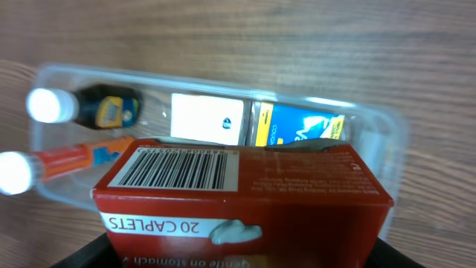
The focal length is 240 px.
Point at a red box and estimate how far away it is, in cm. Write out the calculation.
Location: (207, 205)
Edges: (96, 203), (392, 204)
Apparent size = sqrt((392 - 96)**2 + (204 - 203)**2) = 296 px
True size ~ 6.7 cm
Distance = focal length * true size / apparent size = 240 * 6.7 / 296 = 5.4 cm
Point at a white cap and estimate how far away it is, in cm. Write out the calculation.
Location: (52, 103)
Edges: (52, 88), (52, 122)
Apparent size = 122 - 88 = 34 px
True size ~ 3.0 cm
Distance = focal length * true size / apparent size = 240 * 3.0 / 34 = 21.2 cm
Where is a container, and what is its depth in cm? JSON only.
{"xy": [372, 144], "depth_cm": 20.0}
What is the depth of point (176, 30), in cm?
29.0
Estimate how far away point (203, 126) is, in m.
0.249
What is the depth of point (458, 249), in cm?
24.7
